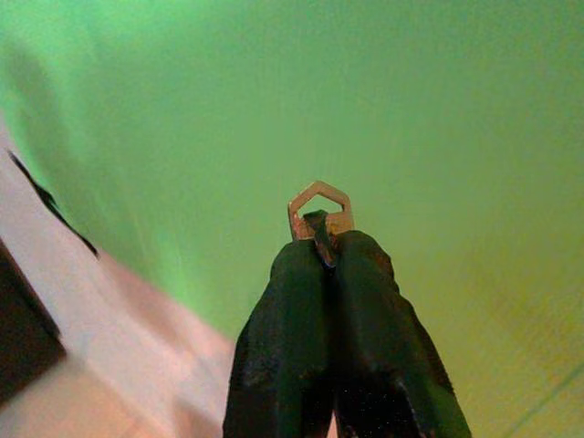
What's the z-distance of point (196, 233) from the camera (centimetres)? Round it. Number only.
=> 26
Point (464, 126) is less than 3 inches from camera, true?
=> No.
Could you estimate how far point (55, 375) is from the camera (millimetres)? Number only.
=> 870
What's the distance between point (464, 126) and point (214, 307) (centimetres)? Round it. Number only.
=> 24
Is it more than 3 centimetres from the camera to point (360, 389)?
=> Yes.
